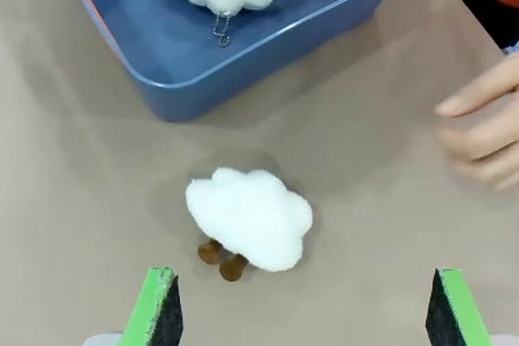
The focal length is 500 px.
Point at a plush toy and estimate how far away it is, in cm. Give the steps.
Position in the image: (256, 223)
Endpoints: (202, 229), (311, 207)
Apparent size = sqrt((311 - 202)**2 + (229 - 207)**2) = 111 px
True size ~ 8.9 cm
Distance from the camera = focal length * true size / apparent size = 500 * 8.9 / 111 = 40.1 cm
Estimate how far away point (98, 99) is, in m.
0.430
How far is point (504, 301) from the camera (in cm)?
44.0
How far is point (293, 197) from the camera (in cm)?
39.8
